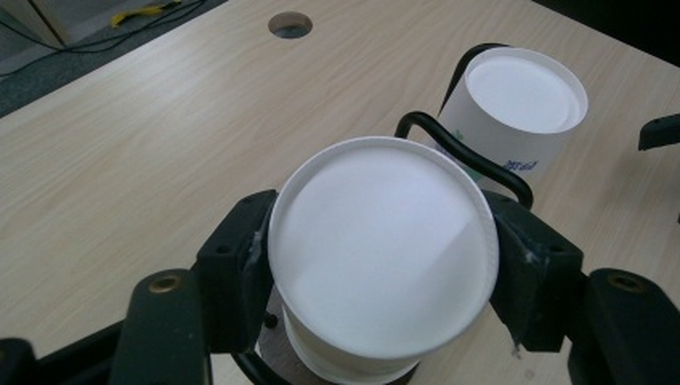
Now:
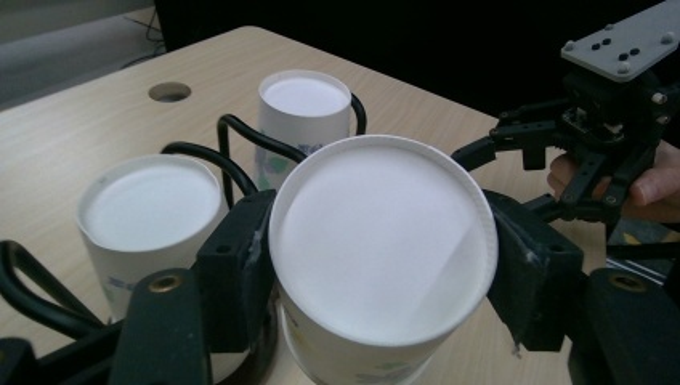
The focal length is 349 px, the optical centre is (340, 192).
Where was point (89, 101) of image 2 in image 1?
[211, 36]
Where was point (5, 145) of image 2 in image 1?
[144, 88]
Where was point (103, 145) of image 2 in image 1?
[231, 91]
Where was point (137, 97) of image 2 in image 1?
[257, 31]
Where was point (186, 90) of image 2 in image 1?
[306, 22]
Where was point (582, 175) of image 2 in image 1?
out of view
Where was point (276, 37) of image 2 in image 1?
out of view
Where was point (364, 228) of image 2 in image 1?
moved
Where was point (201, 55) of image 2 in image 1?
out of view
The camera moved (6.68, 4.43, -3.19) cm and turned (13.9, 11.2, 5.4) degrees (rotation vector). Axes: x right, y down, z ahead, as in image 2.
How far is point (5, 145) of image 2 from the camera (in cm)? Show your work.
In image 1: (144, 88)
Lens distortion: small
Without the rotation = (144, 88) rotated by (-13.9, -11.2, -5.4) degrees = (46, 191)
Shift in y = 191 - 145 = 46 px
Pixels from centre = 191 - 192 = -1 px
Depth = (focal length * move down - pixels from centre * move ahead) / shift = (349 * 4.43 - (-1) * (-3.19)) / 46 = (1546.07 - 3.19) / 46 = 1542.88 / 46 = 33.5 cm
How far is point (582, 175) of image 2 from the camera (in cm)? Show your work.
In image 1: out of view, so can't triangulate
Depth by eye: about 23.2 cm
